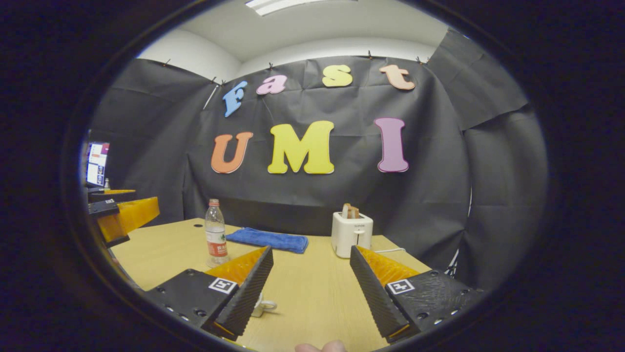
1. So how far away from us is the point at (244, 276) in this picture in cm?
Looks like 8.4 cm.
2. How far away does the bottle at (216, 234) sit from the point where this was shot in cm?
Roughly 32.8 cm from the viewpoint.
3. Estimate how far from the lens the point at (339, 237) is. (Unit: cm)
I'd estimate 49.2 cm.
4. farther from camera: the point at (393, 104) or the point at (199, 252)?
The point at (393, 104).
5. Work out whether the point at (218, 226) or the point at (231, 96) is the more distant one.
My answer is the point at (231, 96).
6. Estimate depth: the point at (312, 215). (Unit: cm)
Approximately 71.0 cm.
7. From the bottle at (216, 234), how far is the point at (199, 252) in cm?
About 18.6 cm.
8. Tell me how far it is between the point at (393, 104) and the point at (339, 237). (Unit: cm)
About 77.2 cm apart.
